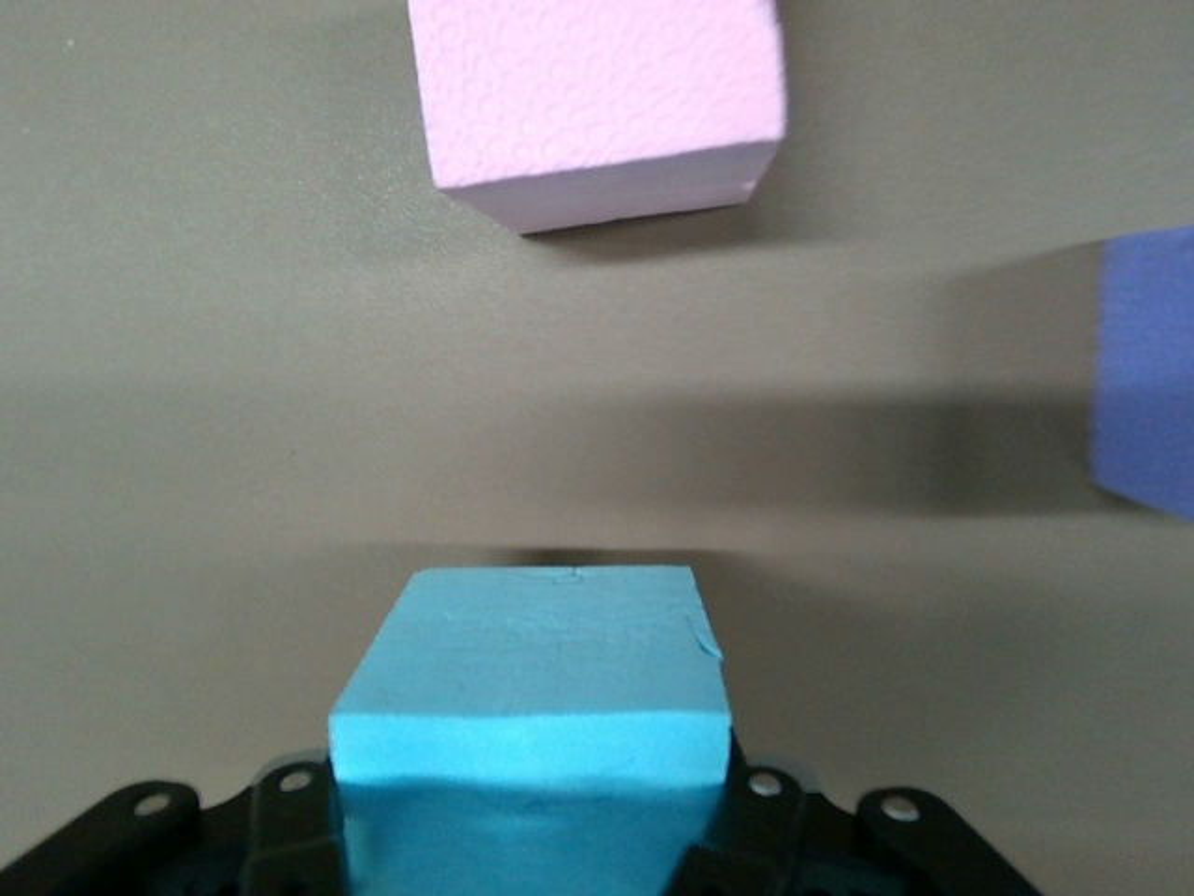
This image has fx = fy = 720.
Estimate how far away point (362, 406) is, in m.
0.210
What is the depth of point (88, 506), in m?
0.226
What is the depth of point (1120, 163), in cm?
17.4
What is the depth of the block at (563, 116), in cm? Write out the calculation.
Physical size ≈ 6.3 cm
Edges: (424, 116), (784, 116)
Apparent size = 784 − 424 = 360 px
Depth = focal length × physical size ÷ apparent size = 720 × 6.3 ÷ 360 = 12.6 cm
